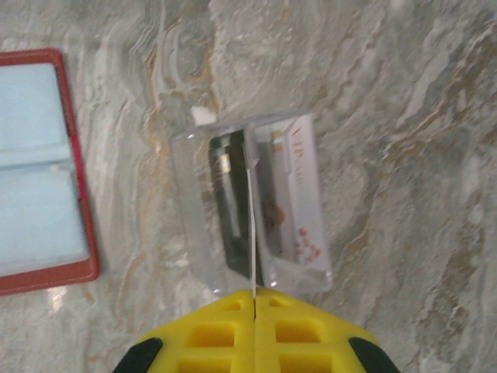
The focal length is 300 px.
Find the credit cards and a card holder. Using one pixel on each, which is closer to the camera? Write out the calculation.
Credit cards: at (295, 194), depth ≈ 17.6 cm
Card holder: at (39, 171), depth ≈ 20.0 cm
Depths: 17.6 < 20.0
Closer: credit cards
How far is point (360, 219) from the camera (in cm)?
23.7
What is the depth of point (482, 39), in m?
0.235
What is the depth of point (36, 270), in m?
0.206
